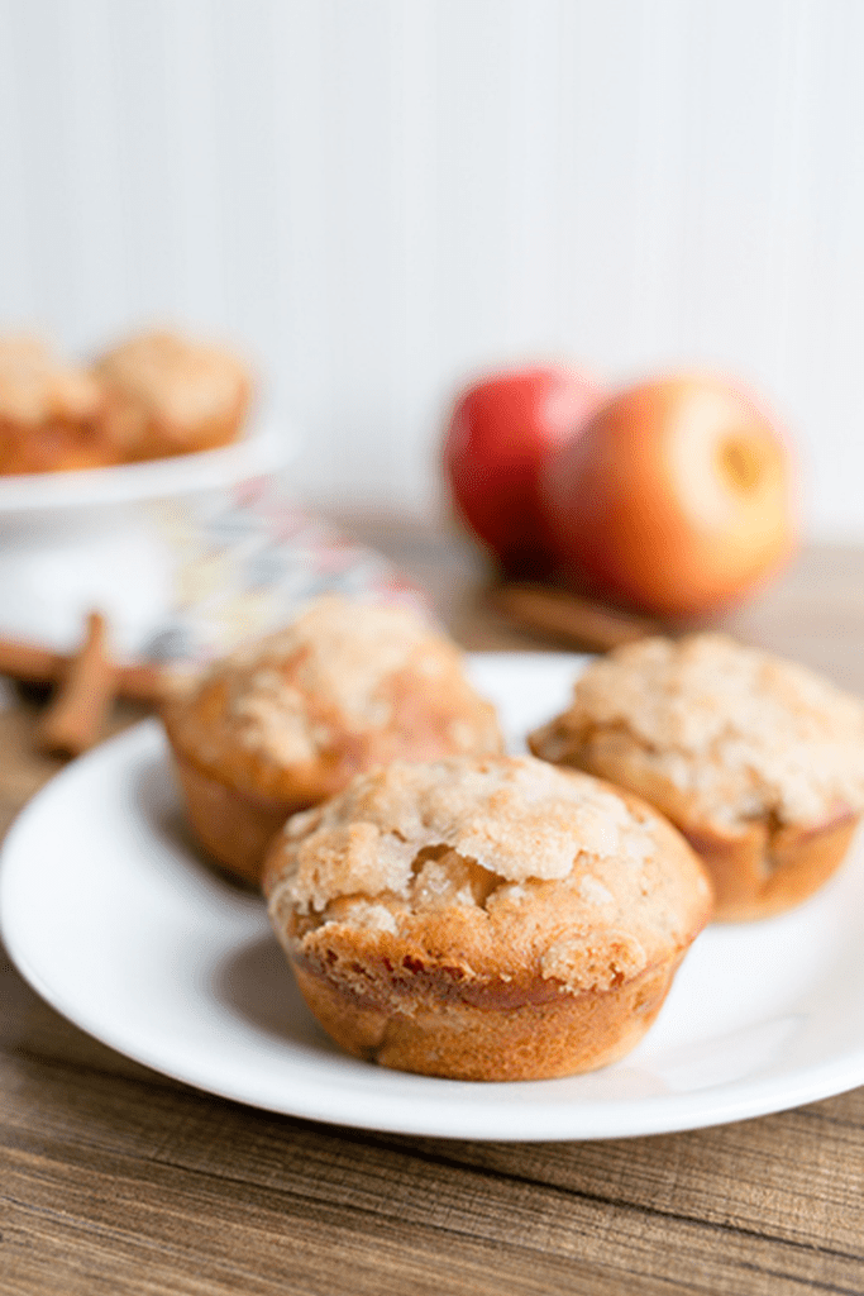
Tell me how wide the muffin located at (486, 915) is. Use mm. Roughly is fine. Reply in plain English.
To fit around the muffin located at (486, 915), the fingers should spread 80 mm.
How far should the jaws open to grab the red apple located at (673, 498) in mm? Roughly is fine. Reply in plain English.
The breadth of the red apple located at (673, 498) is about 72 mm.
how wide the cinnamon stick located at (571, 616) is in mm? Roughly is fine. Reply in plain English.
The real-world width of the cinnamon stick located at (571, 616) is close to 14 mm.
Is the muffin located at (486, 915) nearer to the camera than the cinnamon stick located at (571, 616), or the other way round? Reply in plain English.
Comparing how far the cinnamon stick located at (571, 616) and the muffin located at (486, 915) are from the camera, the nearer is the muffin.
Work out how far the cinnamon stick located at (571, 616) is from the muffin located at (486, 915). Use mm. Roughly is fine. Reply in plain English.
The cinnamon stick located at (571, 616) and the muffin located at (486, 915) sit about 208 mm from each other.
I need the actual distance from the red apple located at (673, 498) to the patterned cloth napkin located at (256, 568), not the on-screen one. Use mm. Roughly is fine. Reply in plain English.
distance from the red apple located at (673, 498) to the patterned cloth napkin located at (256, 568) is roughly 126 mm
